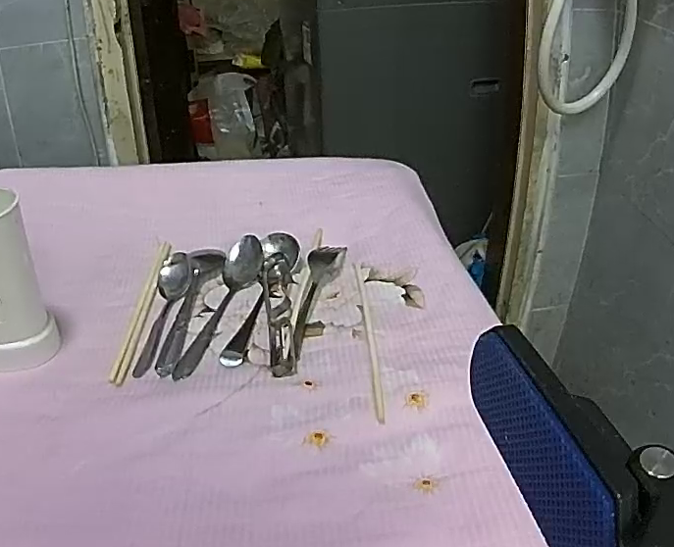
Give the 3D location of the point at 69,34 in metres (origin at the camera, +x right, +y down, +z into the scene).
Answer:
(-0.394, -0.351, 0.780)

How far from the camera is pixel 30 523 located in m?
0.292

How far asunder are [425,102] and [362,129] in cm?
15.9

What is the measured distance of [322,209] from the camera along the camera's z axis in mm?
600

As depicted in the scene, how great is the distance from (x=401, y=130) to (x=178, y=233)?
2.891 ft

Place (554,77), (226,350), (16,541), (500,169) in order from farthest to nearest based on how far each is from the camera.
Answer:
(500,169) → (554,77) → (226,350) → (16,541)

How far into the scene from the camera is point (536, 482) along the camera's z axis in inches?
3.59

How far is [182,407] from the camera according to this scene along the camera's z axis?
0.383 metres

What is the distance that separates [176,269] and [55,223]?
0.146 metres

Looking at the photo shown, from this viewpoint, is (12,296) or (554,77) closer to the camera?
(12,296)

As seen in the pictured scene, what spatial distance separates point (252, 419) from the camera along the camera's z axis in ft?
1.229

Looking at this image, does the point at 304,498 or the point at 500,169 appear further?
the point at 500,169

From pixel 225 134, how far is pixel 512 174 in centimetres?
98.9

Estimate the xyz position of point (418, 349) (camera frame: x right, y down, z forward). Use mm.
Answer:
(59, 55, 430)

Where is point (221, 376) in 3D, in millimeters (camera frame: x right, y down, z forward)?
(-78, 73, 410)

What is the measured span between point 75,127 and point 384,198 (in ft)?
1.781

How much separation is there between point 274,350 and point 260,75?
161.0 centimetres

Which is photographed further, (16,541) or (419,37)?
(419,37)

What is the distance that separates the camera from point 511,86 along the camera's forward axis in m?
1.053

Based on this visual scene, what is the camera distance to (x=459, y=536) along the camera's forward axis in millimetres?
300

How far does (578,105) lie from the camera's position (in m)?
0.865

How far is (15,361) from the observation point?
39.9cm

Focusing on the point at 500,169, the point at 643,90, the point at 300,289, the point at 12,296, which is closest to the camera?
the point at 12,296
